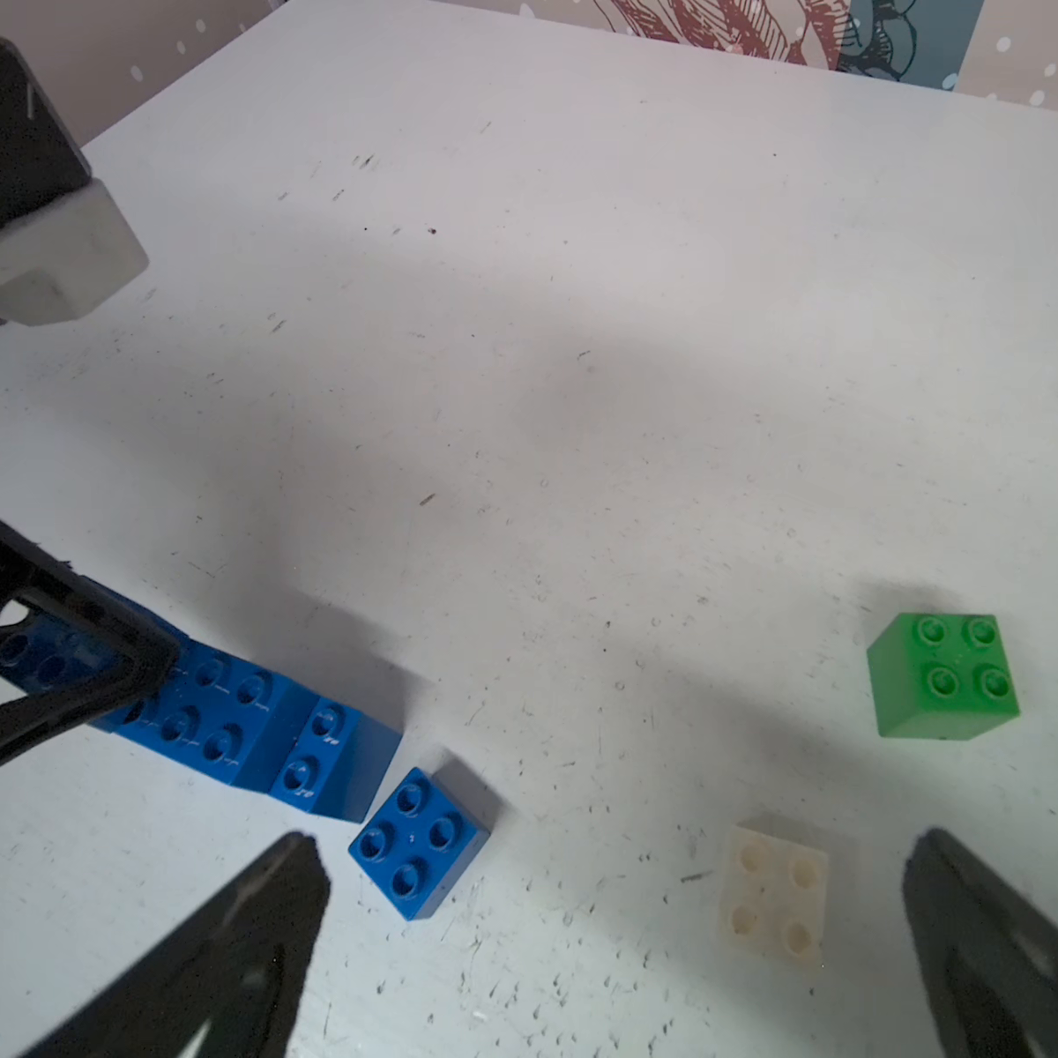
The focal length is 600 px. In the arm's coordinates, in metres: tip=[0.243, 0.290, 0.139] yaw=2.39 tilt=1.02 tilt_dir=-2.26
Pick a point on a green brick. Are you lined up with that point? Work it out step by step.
Green brick: pixel (945, 692)
Going straight down, the gripper lands at: (651, 891)
Gap right in the picture ~ 0.097 m
Gap up in the picture ~ 0.051 m
Picture right, in the arm's axes = (cos(yaw), sin(yaw)) = (cos(2.39), sin(2.39)) = (-0.731, 0.683)
Picture up, in the arm's axes = (-sin(yaw), cos(yaw)) = (-0.683, -0.731)
Move = gap right * picture right + gap up * picture up = 0.097 * (-0.731, 0.683) + 0.051 * (-0.683, -0.731) = (-0.106, 0.029) m
New position = tip + move = (0.243, 0.290) + (-0.106, 0.029) = (0.137, 0.319) m
Length of the move = sqrt((-0.106)**2 + 0.029**2) = 0.110 m
Lined up (within 0.02 m)? 0.110 >= 0.02, so no
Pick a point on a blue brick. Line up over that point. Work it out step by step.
Blue brick: pixel (421, 839)
Going straight down, the gripper lands at: (651, 891)
Gap right in the picture ~ -0.075 m
Gap up in the picture ~ 0.012 m
Picture right, in the arm's axes = (cos(yaw), sin(yaw)) = (cos(2.39), sin(2.39)) = (-0.731, 0.683)
Picture up, in the arm's axes = (-sin(yaw), cos(yaw)) = (-0.683, -0.731)
Move = gap right * picture right + gap up * picture up = -0.075 * (-0.731, 0.683) + 0.012 * (-0.683, -0.731) = (0.047, -0.060) m
New position = tip + move = (0.243, 0.290) + (0.047, -0.060) = (0.290, 0.230) m
Length of the move = sqrt(0.047**2 + (-0.060)**2) = 0.076 m
Already lined up (within 0.02 m)? 0.076 >= 0.02, so no
